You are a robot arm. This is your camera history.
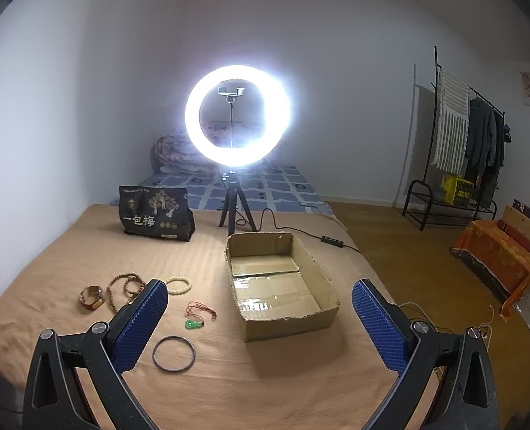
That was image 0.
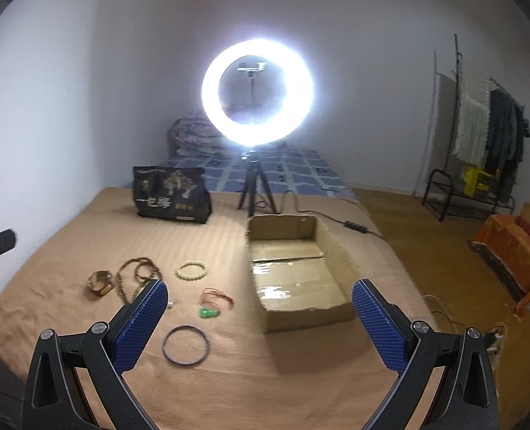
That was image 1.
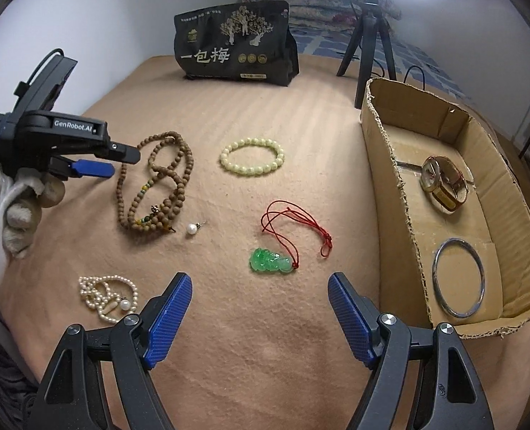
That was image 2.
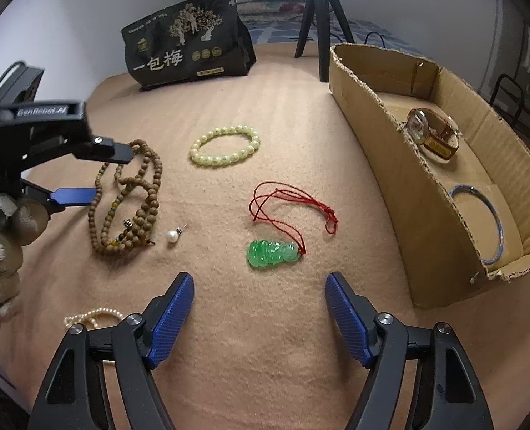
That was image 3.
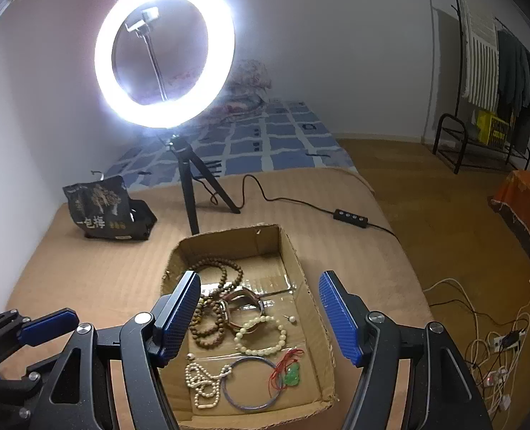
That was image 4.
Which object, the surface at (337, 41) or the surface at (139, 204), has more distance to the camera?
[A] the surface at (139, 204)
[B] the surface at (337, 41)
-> [B] the surface at (337, 41)
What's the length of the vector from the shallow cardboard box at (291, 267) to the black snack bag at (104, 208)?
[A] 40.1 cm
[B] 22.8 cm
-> [A] 40.1 cm
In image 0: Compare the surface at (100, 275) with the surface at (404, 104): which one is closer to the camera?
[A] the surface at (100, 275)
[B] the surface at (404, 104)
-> [A] the surface at (100, 275)
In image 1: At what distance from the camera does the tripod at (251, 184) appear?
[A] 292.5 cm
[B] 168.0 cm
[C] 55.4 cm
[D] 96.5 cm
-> [C] 55.4 cm
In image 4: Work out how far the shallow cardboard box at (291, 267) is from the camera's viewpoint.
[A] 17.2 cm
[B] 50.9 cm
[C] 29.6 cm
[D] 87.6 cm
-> [C] 29.6 cm
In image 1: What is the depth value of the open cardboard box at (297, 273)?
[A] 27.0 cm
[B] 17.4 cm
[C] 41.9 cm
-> [C] 41.9 cm
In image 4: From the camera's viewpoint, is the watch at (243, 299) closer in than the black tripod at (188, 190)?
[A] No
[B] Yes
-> [B] Yes
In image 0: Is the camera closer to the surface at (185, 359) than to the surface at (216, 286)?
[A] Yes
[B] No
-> [A] Yes
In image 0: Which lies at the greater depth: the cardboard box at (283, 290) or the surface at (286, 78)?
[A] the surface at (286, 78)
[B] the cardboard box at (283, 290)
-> [A] the surface at (286, 78)
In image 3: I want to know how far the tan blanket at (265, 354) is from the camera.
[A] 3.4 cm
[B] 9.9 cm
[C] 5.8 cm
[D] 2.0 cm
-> [B] 9.9 cm
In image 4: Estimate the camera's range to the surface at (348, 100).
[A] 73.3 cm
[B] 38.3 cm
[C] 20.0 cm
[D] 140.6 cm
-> [D] 140.6 cm
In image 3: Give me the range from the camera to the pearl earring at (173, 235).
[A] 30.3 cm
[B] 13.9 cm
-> [B] 13.9 cm
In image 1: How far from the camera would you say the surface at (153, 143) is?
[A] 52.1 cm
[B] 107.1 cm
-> [B] 107.1 cm
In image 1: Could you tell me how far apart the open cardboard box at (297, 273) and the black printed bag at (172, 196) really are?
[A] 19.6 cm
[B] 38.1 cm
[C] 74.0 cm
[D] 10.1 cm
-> [B] 38.1 cm
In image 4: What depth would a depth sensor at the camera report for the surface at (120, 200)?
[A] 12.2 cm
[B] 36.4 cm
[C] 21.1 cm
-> [B] 36.4 cm
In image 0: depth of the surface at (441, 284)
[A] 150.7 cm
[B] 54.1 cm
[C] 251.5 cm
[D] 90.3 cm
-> [D] 90.3 cm
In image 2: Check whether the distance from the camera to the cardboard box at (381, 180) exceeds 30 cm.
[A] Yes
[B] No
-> [B] No
